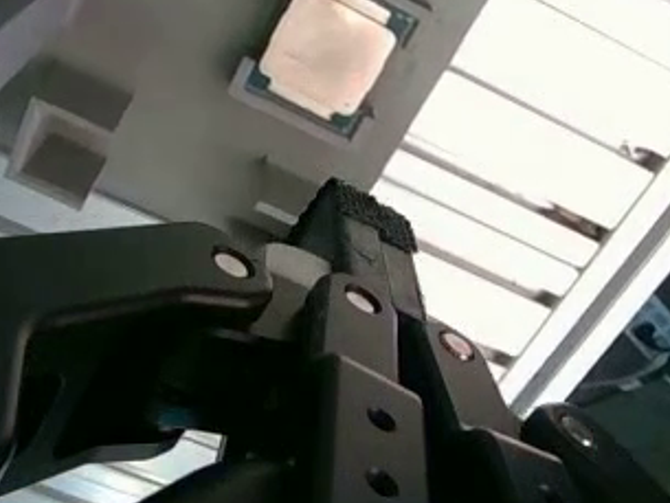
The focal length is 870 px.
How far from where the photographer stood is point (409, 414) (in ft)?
0.324

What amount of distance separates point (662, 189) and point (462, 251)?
90 mm

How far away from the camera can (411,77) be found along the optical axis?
1.165ft

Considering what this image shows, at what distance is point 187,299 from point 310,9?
0.800ft

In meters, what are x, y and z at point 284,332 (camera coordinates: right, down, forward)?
(-0.007, 0.011, 0.115)

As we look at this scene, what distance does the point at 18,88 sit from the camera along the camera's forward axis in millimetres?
359

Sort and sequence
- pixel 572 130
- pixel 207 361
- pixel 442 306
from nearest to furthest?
pixel 207 361 < pixel 572 130 < pixel 442 306

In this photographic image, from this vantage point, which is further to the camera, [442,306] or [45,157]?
[442,306]

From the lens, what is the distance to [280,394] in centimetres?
10.9

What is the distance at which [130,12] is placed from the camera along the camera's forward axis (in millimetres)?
342

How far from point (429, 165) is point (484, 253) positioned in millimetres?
53

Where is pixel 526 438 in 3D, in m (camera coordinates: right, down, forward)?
(0.027, 0.027, 0.125)

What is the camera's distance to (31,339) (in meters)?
0.086

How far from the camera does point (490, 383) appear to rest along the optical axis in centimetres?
12.7

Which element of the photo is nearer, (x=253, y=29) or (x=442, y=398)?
(x=442, y=398)

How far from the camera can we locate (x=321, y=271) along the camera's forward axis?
0.141m

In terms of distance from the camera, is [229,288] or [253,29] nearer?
[229,288]

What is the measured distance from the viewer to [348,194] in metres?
0.171

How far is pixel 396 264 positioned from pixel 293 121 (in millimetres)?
208

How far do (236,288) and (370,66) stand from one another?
0.241m

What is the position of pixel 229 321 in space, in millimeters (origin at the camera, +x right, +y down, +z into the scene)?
(-13, 9, 110)

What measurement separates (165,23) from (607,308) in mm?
241

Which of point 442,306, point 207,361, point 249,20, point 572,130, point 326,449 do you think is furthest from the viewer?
point 442,306
